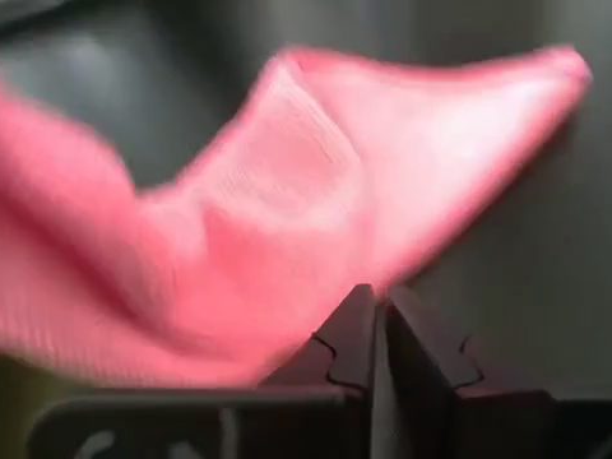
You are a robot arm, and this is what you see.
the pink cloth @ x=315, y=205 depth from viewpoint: 0.168 m.
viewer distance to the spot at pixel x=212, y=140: 0.232 m.
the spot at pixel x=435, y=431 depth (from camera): 0.066 m.
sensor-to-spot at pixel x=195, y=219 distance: 0.172 m.
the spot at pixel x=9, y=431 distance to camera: 0.167 m.
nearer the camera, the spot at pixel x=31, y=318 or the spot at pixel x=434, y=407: The spot at pixel x=434, y=407.
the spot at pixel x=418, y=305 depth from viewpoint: 0.089 m.
